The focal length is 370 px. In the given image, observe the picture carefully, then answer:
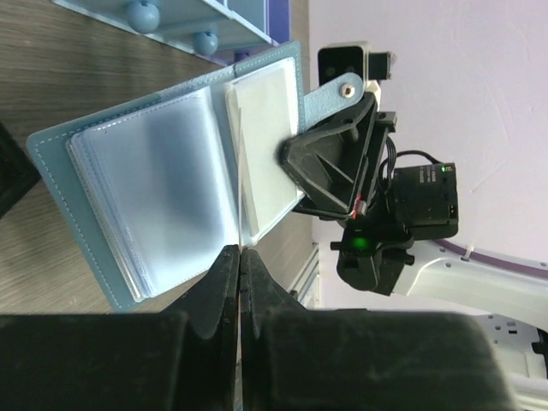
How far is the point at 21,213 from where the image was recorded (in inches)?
7.14

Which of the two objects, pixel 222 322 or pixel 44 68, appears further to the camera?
pixel 44 68

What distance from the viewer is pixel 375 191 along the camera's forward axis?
1.138 feet

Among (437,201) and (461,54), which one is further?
(461,54)

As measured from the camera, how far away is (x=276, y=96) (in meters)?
0.21

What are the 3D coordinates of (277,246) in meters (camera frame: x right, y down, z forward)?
(0.005, 0.065, 0.591)

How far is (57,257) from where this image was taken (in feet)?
0.67

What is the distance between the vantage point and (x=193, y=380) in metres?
0.04

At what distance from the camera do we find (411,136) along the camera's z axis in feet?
2.42

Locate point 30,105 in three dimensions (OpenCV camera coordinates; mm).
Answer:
(-128, -53, 184)

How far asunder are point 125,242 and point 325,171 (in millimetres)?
152

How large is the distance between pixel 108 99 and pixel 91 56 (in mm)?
28

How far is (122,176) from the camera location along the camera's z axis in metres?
0.15

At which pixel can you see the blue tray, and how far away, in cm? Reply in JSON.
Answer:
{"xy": [224, 17], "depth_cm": 23.3}

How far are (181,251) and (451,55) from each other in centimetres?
68.2

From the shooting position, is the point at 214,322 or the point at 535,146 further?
the point at 535,146

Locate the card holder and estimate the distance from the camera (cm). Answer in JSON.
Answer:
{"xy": [155, 180], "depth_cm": 16.4}

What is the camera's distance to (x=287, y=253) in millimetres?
641

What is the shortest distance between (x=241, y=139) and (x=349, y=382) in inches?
6.74
